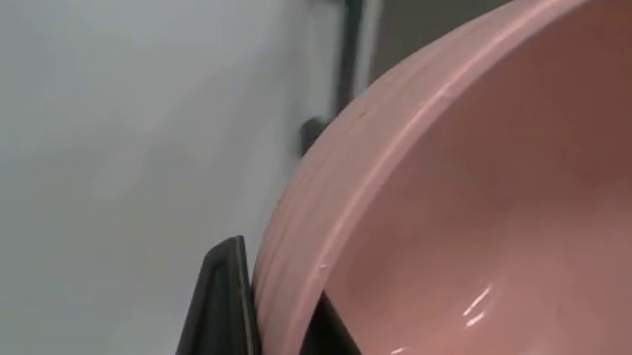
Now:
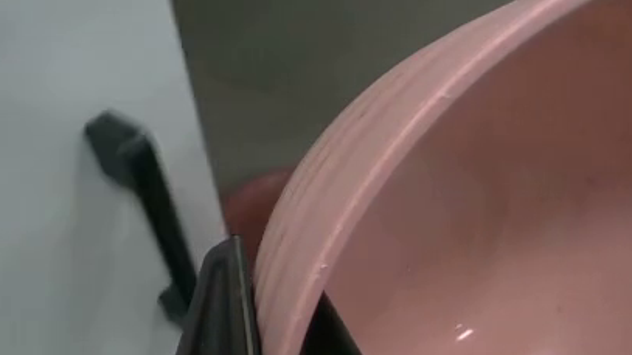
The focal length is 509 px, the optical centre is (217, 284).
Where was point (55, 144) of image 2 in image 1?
out of view
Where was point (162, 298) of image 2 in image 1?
hidden
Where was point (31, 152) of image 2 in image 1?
out of view
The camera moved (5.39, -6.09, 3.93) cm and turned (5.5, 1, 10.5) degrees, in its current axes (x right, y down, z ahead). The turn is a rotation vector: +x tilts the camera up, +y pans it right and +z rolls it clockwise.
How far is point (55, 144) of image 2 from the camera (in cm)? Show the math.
Same point in image 1: out of view, so can't triangulate
Depth ≈ 13.5 cm
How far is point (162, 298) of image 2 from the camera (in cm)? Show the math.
Same point in image 1: hidden, so can't triangulate
Depth ≈ 18.6 cm
